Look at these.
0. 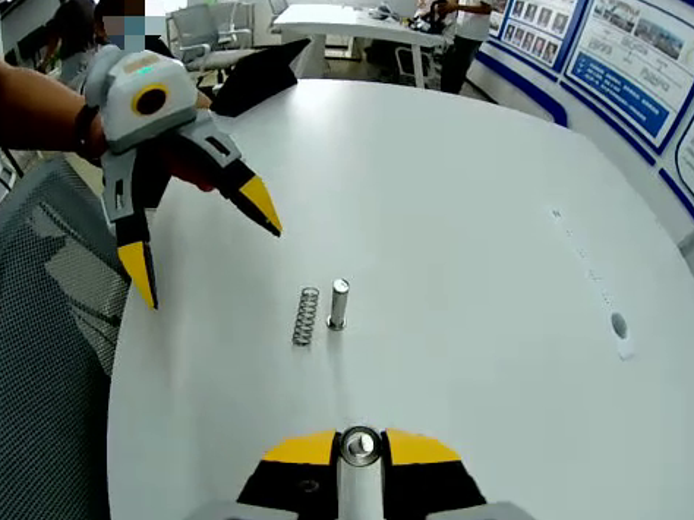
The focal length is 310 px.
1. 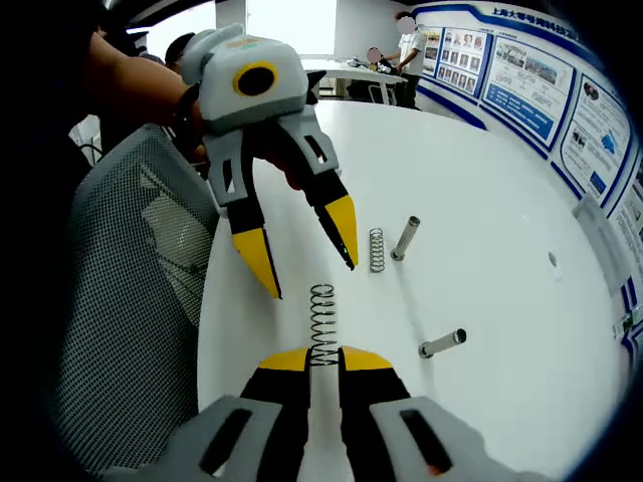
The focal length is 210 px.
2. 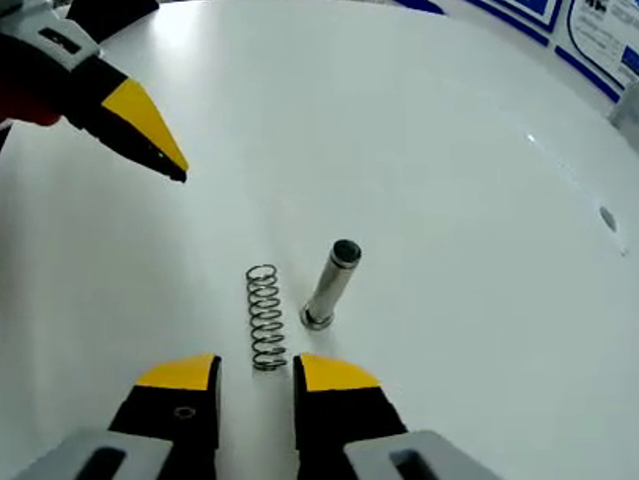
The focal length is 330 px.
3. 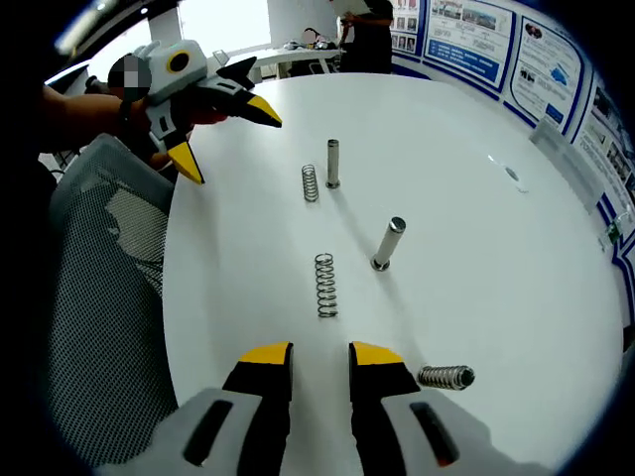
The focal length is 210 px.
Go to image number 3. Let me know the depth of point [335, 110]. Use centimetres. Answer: 36.3cm
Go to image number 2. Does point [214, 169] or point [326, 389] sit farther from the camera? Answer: point [214, 169]
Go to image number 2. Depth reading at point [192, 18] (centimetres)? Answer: 41.4cm
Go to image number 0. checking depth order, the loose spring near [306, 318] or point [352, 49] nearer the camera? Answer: the loose spring near [306, 318]
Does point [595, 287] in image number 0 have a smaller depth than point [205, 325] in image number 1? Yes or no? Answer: no
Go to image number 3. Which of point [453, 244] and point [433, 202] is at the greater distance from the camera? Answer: point [433, 202]
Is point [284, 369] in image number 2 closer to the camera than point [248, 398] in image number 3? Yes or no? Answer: no
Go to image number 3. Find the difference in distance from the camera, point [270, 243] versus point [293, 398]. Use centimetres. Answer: 7.2cm
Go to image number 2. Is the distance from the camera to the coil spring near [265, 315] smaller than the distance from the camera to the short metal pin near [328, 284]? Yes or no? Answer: no
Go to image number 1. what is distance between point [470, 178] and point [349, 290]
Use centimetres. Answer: 37.6cm
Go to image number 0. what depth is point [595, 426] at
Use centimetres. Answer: 20.9cm
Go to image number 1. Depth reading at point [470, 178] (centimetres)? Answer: 35.7cm
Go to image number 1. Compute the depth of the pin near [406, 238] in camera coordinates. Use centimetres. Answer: 19.8cm
